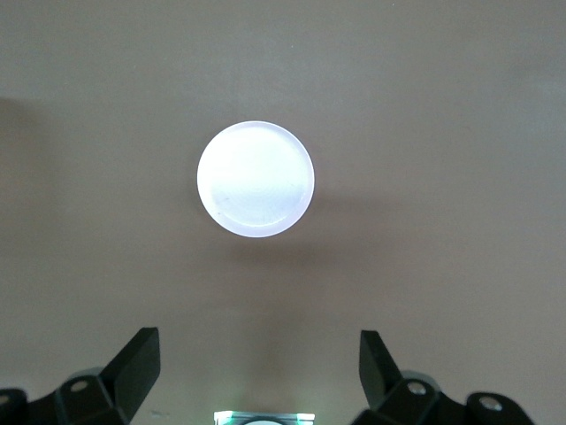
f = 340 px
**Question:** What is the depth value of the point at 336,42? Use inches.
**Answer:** Its depth is about 20.2 inches.

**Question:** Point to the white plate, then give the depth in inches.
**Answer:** 256,178, 21.6 inches

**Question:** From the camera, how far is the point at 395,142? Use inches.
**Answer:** Depth: 21.6 inches.

